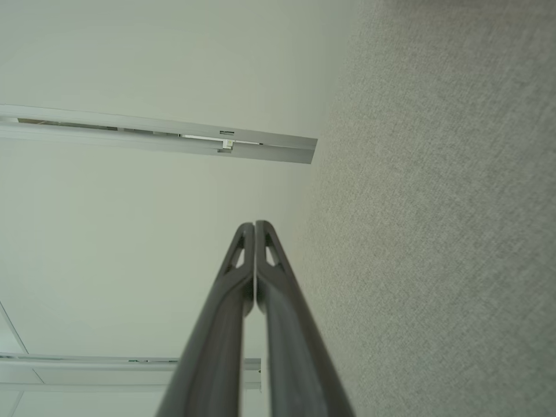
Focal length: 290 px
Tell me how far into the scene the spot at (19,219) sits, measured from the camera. ~30.0 inches
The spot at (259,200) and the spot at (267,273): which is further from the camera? the spot at (259,200)
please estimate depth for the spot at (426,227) ~7.5 inches
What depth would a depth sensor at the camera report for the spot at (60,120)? ~24.8 inches
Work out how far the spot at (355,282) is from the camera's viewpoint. ~10.4 inches
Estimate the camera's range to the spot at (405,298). ~8.0 inches
